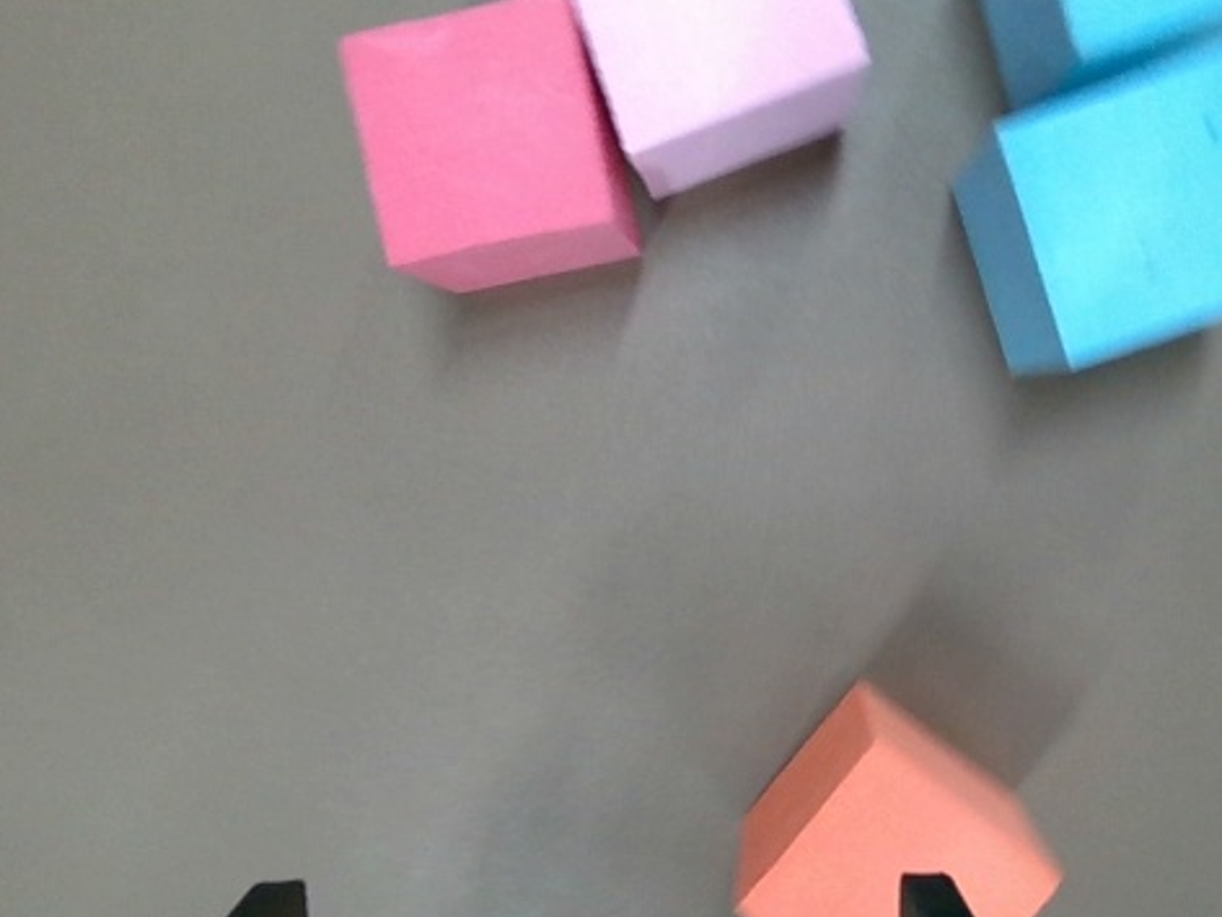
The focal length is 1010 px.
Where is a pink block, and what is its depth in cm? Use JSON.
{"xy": [495, 172], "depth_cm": 25.1}
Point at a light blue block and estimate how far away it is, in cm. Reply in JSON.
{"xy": [1127, 211], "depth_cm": 23.8}
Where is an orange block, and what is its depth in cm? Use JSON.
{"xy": [876, 801], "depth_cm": 26.2}
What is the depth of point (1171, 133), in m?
0.24
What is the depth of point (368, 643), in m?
0.33
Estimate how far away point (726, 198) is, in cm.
30.3
